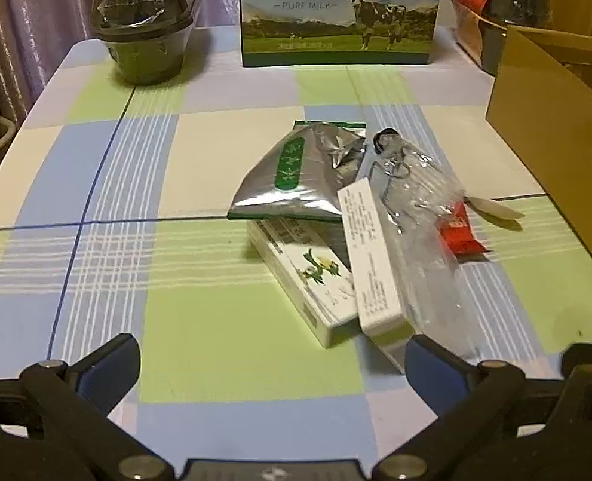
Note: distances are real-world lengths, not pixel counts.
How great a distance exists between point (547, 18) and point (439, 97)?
217mm

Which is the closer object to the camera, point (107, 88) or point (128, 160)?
point (128, 160)

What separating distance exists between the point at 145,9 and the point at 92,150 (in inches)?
6.91

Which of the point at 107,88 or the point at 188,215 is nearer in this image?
the point at 188,215

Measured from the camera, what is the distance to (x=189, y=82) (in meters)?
0.541

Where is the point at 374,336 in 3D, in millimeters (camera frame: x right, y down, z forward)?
(44, 53, 244)

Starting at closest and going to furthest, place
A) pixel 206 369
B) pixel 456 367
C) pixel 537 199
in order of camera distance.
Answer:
pixel 456 367
pixel 206 369
pixel 537 199

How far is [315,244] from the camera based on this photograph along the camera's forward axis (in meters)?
0.329

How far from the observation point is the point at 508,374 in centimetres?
9.0

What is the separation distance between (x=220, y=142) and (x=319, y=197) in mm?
178

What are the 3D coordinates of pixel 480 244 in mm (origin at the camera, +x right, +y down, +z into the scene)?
(154, 4, 350)

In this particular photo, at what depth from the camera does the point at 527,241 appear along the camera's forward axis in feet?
1.218

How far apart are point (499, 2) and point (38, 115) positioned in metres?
0.638

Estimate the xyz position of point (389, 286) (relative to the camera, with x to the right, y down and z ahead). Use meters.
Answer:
(0.053, 0.026, 0.248)

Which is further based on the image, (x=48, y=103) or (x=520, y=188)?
(x=48, y=103)

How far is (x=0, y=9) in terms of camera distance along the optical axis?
1.103 meters

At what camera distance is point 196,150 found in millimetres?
441

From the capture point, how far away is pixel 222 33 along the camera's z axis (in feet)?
2.137

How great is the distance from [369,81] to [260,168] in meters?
0.283

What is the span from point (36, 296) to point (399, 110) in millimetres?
434

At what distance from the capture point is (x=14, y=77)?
1297mm

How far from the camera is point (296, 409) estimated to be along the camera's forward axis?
10.43 inches

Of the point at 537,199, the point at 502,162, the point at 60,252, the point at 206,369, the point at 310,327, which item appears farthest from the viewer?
the point at 502,162
